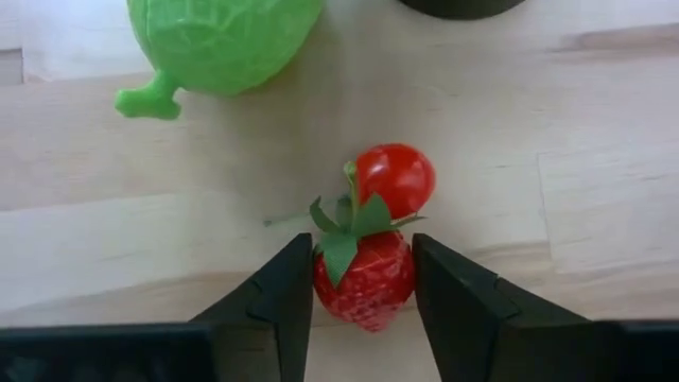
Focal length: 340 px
> How far into the scene is the green toy fruit at pixel x=218, y=38, counting from the camera?
Roughly 8.6 cm.
> How far apart are the green leaf cap at pixel x=355, y=221 and the green toy fruit at pixel x=218, y=38 in real space, point to point?
Roughly 6.0 cm.
> In terms of depth, which comes first from the camera: the spot at pixel x=168, y=220 or the green leaf cap at pixel x=355, y=221?
The green leaf cap at pixel x=355, y=221.
> Please tell me whether the spot at pixel x=399, y=272 or the spot at pixel x=415, y=310 is farther from the camera.
The spot at pixel x=415, y=310.
> Distance from camera to the spot at pixel x=580, y=108 minus distance to the strawberry at pixel x=364, y=278: what is it?
Roughly 3.4 cm.
> From where this photo was taken, how far away is the cherry tomato at pixel x=395, y=177?
Roughly 10.2 cm.
